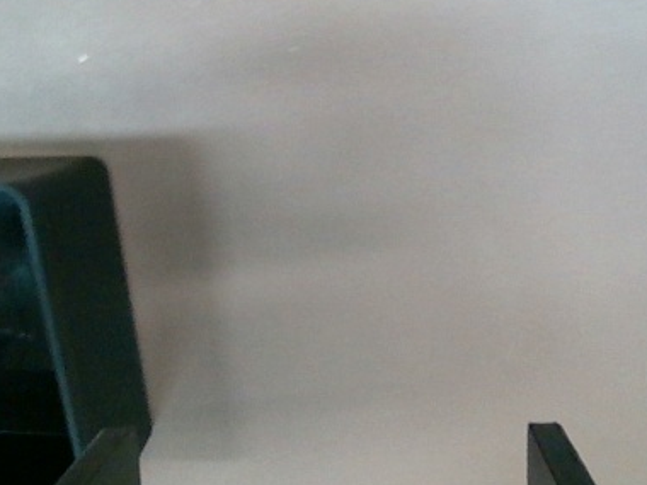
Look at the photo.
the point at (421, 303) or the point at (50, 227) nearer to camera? point at (50, 227)
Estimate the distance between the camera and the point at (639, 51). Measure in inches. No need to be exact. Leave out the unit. 14
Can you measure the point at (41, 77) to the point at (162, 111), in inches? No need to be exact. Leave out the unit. 3
